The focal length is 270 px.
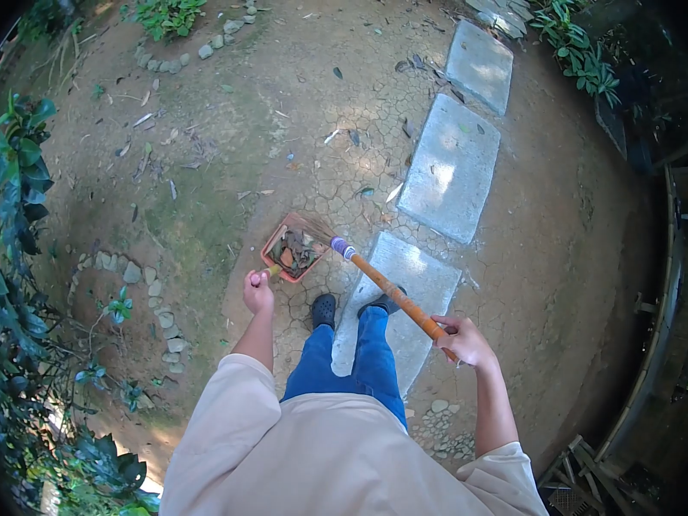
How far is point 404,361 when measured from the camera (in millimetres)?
1364

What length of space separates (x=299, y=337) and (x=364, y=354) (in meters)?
0.576

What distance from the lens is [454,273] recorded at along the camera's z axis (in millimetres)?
1396

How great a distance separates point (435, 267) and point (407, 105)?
0.979 m

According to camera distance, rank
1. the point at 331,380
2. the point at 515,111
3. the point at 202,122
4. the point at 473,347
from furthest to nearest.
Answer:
1. the point at 515,111
2. the point at 202,122
3. the point at 331,380
4. the point at 473,347

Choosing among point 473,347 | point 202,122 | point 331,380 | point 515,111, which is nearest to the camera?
point 473,347

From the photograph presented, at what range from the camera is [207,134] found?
47.67 inches

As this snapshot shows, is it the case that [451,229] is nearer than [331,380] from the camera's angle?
No

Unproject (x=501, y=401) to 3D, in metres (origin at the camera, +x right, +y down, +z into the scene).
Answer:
(0.272, 0.246, 0.347)

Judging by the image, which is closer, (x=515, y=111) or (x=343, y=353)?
(x=343, y=353)

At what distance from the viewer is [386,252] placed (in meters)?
1.334

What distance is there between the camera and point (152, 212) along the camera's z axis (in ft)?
3.919

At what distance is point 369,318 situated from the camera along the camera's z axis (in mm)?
1185

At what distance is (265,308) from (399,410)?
1.378 ft

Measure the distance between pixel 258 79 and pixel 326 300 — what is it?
1318 mm

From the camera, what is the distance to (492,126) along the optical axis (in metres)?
1.438

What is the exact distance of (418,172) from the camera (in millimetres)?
1354

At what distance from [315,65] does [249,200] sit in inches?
36.77

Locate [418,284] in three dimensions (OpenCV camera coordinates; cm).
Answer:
(39.3, 13.9, 136.0)

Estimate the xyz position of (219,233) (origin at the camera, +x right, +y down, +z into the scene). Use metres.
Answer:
(-0.631, -0.129, 1.238)

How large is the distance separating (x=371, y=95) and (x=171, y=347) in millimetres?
1861

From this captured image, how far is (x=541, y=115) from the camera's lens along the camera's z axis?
1540 mm

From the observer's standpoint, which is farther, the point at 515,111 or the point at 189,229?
the point at 515,111
